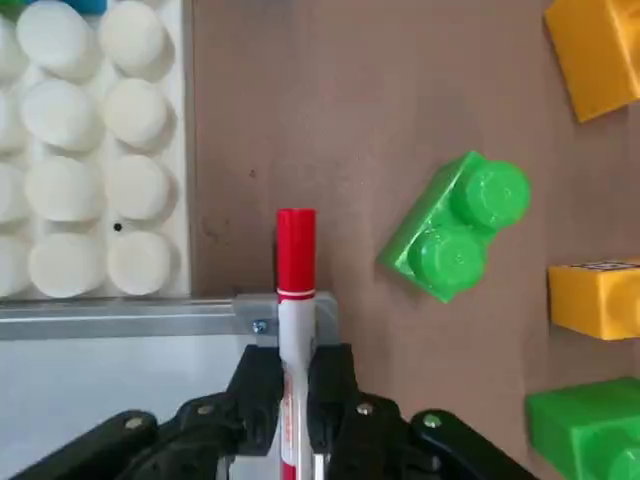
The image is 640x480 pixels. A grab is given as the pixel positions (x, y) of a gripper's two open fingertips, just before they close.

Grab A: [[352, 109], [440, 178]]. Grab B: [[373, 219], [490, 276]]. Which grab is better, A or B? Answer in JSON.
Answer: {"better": "B", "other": "finger_hits_object"}

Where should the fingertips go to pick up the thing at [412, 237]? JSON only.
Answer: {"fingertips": [[402, 195], [491, 256]]}

